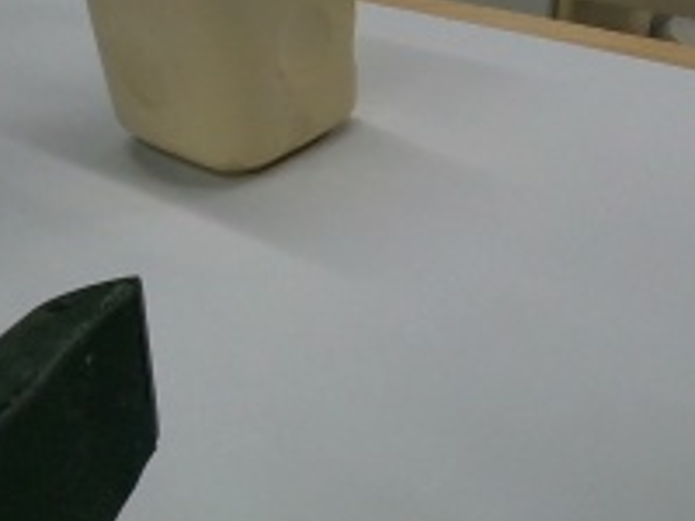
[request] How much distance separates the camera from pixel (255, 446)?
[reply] ~18.5 centimeters
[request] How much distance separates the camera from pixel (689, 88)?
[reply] ~34.9 centimeters
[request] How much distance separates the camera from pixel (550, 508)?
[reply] ~16.4 centimeters
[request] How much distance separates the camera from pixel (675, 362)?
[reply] ~19.9 centimeters
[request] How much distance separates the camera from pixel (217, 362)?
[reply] ~21.0 centimeters
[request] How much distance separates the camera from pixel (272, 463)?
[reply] ~18.0 centimeters
